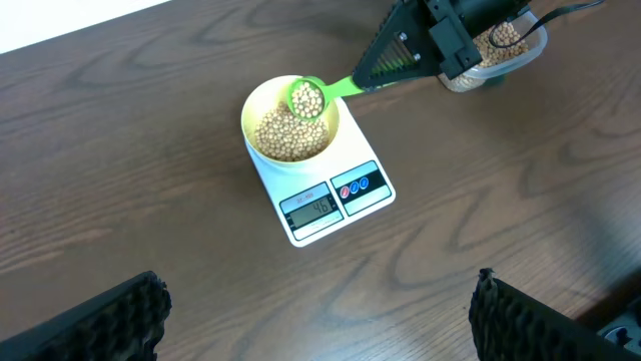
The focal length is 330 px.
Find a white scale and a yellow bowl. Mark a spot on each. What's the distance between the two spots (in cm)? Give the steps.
White scale: pixel (326, 195), depth ≈ 42.1 cm
Yellow bowl: pixel (267, 95), depth ≈ 41.2 cm
Offset across the image ≈ 14.6 cm
Depth offset = 42.1 - 41.2 = 0.9 cm
Distance = √(offset across the image² + depth offset²) = √(14.6² + 0.9²) = 14.6 cm
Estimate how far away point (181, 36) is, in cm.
52.5
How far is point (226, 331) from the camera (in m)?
0.38
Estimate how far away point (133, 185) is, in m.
0.43
